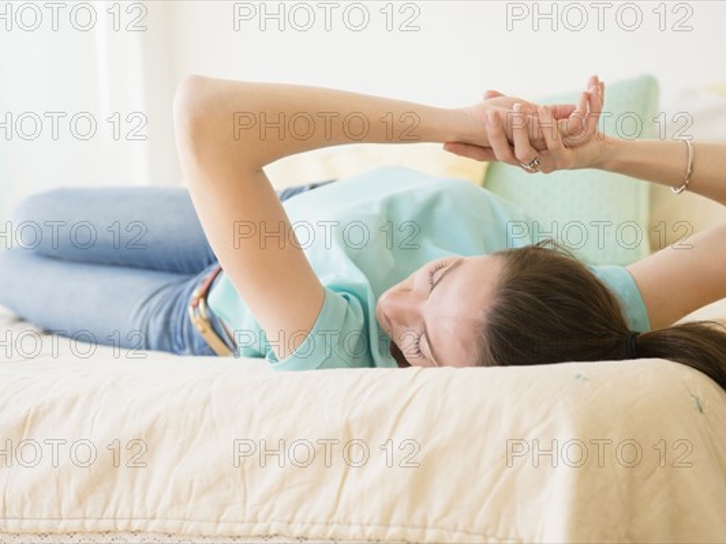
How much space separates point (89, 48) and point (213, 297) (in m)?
1.97

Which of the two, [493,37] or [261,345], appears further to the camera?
[493,37]

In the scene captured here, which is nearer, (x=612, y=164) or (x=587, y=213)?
(x=612, y=164)

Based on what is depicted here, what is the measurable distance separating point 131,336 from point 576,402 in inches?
42.8

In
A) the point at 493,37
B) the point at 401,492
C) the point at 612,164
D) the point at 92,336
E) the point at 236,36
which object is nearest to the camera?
the point at 401,492

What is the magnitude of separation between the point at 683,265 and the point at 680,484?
60cm

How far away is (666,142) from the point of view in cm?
125

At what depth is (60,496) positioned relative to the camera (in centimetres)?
82

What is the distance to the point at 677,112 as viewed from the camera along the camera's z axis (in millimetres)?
2044

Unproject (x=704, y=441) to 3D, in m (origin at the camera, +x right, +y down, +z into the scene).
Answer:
(0.29, 0.14, 0.78)

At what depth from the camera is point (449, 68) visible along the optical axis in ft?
8.84

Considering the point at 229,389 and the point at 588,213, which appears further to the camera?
the point at 588,213

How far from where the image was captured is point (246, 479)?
0.77 meters

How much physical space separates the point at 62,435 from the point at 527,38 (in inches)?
79.0

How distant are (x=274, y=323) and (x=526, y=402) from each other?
0.45 meters

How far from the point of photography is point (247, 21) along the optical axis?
3086mm

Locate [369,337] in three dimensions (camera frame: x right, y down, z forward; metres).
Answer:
(0.01, 0.09, 1.22)

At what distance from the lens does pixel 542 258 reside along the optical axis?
3.61 feet

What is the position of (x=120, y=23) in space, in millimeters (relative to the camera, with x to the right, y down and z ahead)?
(-829, -850, 3176)

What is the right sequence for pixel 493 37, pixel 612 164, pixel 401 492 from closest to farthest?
pixel 401 492 < pixel 612 164 < pixel 493 37

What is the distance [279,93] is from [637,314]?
569 mm

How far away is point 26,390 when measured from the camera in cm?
93

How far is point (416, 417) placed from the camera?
75cm
